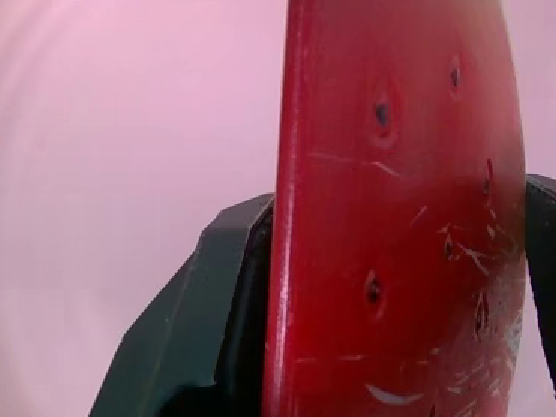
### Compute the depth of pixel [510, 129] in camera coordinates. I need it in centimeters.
9.4 centimeters

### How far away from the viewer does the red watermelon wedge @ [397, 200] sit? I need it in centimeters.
6.9 centimeters

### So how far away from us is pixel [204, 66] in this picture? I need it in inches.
5.8 inches

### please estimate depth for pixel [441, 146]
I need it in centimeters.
7.5 centimeters

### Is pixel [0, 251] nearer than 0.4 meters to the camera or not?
yes

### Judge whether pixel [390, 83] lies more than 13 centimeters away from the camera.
no

